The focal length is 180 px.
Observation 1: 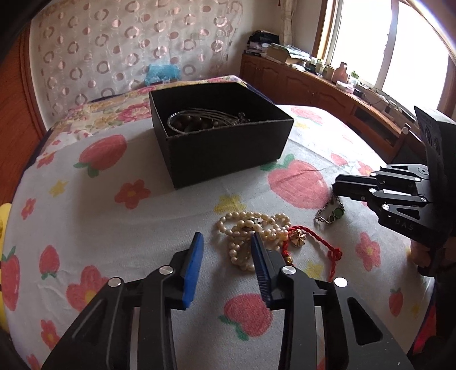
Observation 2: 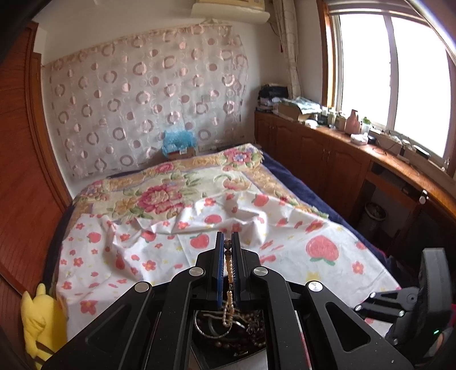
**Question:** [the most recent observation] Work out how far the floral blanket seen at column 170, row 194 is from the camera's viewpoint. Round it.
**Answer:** 39in

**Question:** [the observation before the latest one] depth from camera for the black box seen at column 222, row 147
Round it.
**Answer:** 6in

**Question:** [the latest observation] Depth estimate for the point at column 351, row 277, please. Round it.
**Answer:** 10in

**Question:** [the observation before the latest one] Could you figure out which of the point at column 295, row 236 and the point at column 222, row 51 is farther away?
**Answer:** the point at column 222, row 51

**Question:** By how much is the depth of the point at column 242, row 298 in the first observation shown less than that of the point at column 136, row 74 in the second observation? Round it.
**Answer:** 46in

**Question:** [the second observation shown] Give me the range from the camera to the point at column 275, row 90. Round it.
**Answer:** 68in

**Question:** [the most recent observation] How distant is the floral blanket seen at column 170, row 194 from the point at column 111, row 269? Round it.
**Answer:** 22in

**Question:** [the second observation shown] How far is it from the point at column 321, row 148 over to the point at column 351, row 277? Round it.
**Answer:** 51in

